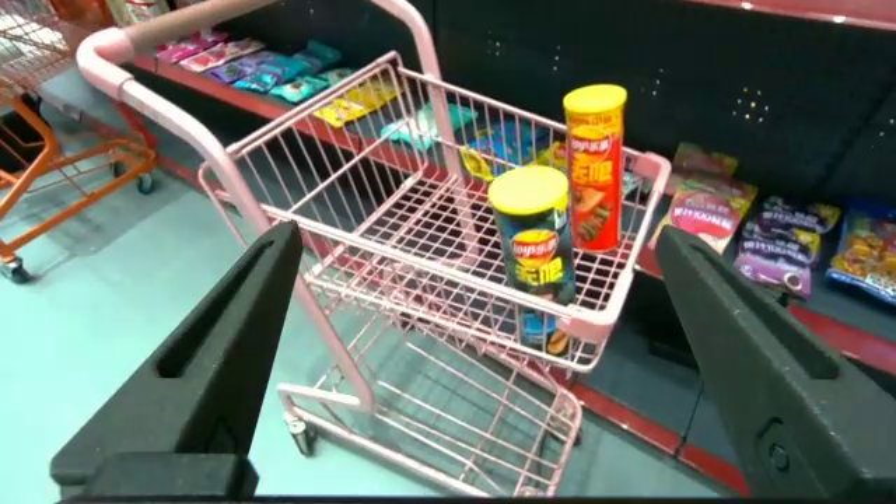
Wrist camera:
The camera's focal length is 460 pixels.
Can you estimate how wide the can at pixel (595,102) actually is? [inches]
around 2.4 in

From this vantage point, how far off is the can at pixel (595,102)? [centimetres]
around 50.5 cm

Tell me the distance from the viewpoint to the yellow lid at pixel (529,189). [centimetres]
around 39.2 cm

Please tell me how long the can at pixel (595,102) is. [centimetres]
around 20.6 cm

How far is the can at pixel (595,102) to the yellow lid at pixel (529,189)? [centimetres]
around 18.4 cm

